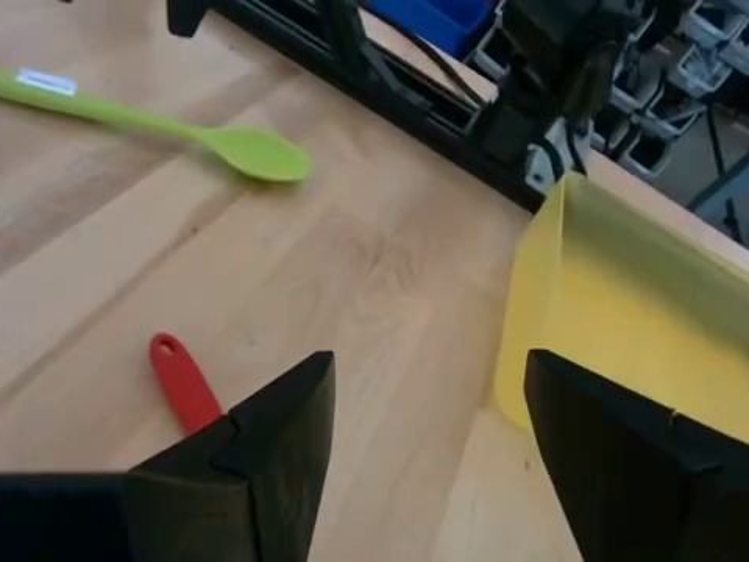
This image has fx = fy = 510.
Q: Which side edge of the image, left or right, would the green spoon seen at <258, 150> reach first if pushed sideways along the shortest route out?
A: left
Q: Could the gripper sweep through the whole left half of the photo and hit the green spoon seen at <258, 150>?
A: yes
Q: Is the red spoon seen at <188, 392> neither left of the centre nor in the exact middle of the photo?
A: no
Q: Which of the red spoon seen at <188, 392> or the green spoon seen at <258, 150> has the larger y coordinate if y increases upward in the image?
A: the green spoon
